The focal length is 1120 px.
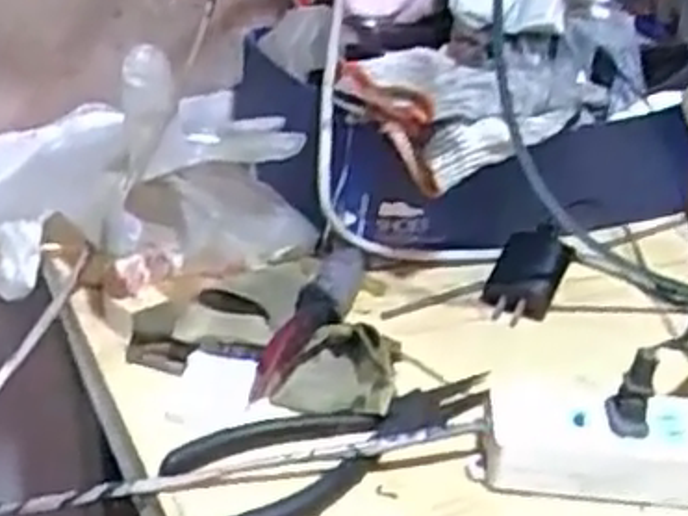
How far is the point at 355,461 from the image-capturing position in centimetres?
55.8

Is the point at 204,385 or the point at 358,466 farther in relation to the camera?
the point at 204,385

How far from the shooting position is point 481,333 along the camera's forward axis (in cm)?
69.0

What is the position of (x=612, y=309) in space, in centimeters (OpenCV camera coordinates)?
(17.3, 3.3, 71.6)

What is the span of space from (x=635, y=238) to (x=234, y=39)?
0.32 m

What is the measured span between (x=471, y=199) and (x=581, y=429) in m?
0.20

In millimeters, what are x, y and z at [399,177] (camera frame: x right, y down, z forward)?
(34, -50, 684)

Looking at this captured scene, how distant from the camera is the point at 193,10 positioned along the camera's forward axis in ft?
2.61

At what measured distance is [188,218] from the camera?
2.174ft

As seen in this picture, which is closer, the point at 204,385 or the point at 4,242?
the point at 204,385

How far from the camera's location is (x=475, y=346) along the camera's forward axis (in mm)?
687

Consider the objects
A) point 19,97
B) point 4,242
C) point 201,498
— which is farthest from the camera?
point 19,97

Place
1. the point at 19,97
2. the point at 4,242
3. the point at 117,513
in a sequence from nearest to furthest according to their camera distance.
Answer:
the point at 4,242 < the point at 19,97 < the point at 117,513

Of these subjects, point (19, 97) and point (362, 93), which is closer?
point (362, 93)

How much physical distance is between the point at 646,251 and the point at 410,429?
30.6cm

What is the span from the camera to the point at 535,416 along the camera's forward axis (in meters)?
0.57

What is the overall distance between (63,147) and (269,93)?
5.87 inches

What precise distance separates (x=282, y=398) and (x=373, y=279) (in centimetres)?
14.0

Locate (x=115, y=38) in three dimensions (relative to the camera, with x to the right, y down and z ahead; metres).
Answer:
(-0.163, -0.157, 0.794)

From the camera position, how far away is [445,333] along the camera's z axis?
689 millimetres

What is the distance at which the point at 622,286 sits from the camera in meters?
0.73

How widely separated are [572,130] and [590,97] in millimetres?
43

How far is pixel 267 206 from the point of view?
28.32 inches
